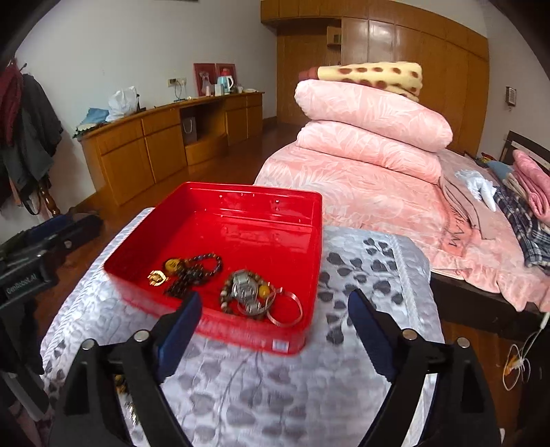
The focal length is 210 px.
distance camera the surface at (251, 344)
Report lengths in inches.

7.4 inches

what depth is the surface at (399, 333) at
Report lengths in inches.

2.7 inches

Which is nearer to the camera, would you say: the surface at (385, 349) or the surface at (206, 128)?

The surface at (385, 349)

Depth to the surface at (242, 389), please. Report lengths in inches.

6.5 inches

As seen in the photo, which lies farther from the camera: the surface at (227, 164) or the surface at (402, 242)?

The surface at (227, 164)

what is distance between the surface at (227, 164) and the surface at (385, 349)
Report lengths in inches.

77.3 inches

